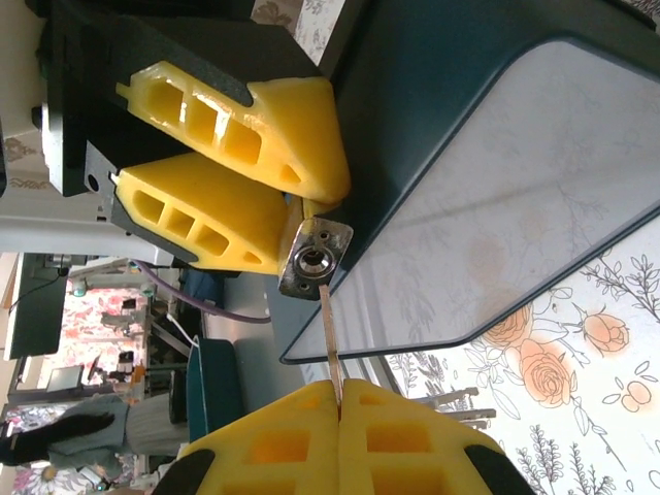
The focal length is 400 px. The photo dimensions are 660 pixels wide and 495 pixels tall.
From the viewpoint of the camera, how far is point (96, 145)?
0.131 m

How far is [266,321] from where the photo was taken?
48.1 centimetres

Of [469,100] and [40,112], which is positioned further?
[40,112]

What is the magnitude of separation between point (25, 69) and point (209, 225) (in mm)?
73

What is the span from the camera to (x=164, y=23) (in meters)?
0.102

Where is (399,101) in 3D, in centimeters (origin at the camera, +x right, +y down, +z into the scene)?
(1.9, -4.2, 11.5)

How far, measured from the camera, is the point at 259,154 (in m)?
0.115

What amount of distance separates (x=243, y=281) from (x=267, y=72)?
634 millimetres

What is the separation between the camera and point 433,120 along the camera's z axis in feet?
0.341

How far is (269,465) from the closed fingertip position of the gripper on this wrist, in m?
0.036

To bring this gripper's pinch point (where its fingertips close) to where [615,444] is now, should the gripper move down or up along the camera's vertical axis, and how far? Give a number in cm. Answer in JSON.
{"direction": "down", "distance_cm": 4.9}

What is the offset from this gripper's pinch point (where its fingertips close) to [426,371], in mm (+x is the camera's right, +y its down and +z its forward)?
(64, 51, 186)

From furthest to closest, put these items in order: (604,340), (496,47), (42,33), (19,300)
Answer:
(19,300) → (604,340) → (42,33) → (496,47)

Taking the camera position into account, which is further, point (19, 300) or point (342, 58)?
point (19, 300)

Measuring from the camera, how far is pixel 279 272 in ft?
0.409

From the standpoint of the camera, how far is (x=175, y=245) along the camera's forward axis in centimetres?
13.9

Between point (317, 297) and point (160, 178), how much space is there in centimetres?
6.4

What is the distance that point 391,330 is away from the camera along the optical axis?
197mm

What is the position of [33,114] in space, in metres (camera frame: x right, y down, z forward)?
(-0.100, -0.044, 0.133)

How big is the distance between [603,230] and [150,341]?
164.99 inches

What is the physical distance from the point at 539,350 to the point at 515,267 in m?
0.058

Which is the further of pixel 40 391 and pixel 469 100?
pixel 40 391

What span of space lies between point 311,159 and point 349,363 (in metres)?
0.295

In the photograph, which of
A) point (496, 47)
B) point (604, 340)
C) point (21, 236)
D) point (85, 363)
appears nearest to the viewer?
point (496, 47)

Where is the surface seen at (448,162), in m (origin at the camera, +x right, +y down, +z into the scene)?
(0.031, -0.023, 0.108)

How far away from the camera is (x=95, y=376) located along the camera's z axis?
10.874 ft

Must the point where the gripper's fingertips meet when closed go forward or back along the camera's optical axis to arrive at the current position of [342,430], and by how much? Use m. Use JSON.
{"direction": "back", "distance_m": 0.025}
